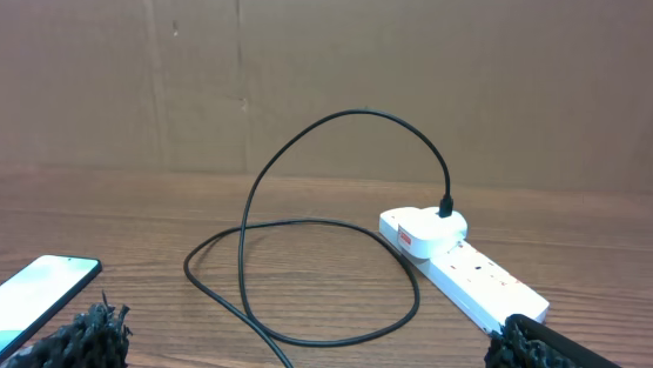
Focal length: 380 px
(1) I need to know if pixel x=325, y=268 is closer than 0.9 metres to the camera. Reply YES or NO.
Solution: YES
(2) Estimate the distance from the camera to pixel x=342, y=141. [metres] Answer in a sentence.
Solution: It's 0.615 metres away.
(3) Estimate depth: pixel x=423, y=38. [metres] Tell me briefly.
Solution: Around 0.544 metres.
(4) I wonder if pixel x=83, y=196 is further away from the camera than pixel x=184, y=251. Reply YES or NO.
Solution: YES
